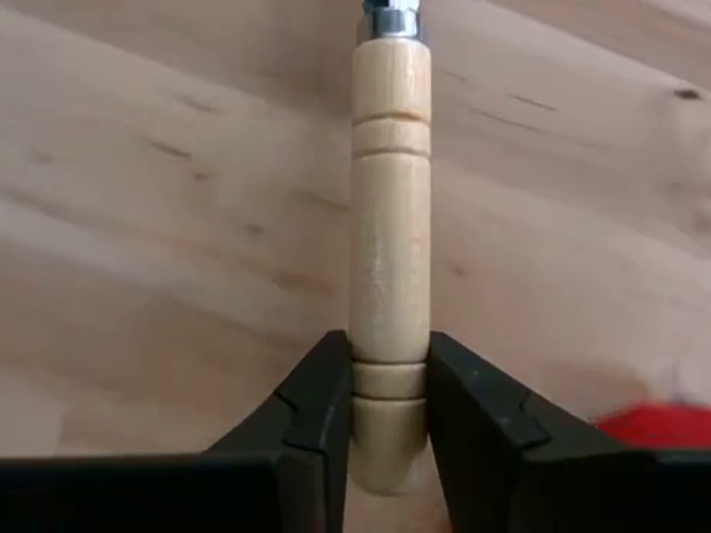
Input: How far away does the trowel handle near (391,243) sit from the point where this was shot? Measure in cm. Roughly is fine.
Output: 10
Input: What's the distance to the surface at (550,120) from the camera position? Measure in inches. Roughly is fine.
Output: 5
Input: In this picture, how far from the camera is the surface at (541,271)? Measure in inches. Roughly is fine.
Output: 5
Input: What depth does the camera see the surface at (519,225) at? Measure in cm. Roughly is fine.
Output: 14
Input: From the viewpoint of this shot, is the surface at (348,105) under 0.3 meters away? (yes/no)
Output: Yes
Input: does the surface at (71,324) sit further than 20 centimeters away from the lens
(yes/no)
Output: No
